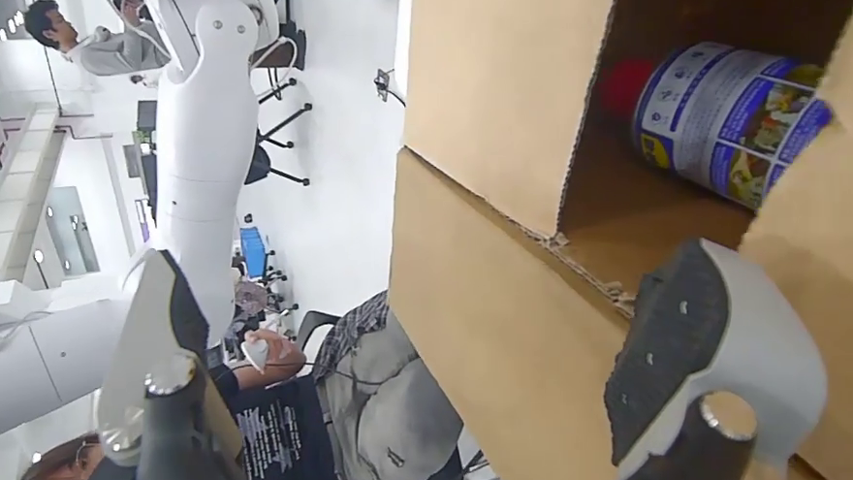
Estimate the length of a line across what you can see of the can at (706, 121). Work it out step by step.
True span ~ 6.1 cm
Edges: (683, 176), (739, 49)
Apparent span = sqrt((739 - 683)**2 + (176 - 49)**2) = 139 px
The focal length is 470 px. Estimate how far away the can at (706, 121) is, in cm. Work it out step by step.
Depth = focal length * true span / apparent span = 470 * 6.1 / 139 = 20.6 cm
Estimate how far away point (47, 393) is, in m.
0.43
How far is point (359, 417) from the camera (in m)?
1.06
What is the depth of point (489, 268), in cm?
20.5
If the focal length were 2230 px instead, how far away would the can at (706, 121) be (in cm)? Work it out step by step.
Depth = focal length * true span / apparent span = 2230 * 6.1 / 139 = 97.9 cm
